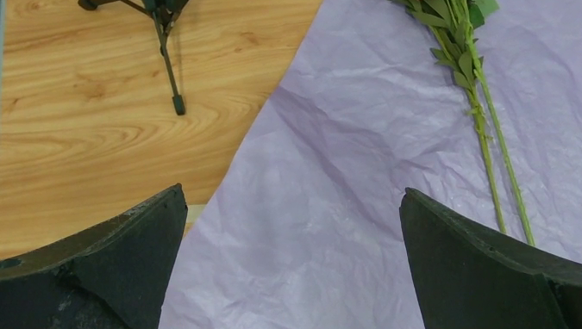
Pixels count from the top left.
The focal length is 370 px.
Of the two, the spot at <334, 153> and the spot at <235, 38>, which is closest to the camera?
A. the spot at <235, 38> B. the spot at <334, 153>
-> B
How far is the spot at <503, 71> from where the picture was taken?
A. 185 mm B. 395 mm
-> B
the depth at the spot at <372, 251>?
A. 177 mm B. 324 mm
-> B
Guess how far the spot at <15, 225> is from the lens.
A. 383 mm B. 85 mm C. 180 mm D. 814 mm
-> A
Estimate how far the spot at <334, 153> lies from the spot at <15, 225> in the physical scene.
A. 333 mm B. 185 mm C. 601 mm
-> A
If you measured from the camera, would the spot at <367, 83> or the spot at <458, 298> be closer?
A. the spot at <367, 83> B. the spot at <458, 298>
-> B
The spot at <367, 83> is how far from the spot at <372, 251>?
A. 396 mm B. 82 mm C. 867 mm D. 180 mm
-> D
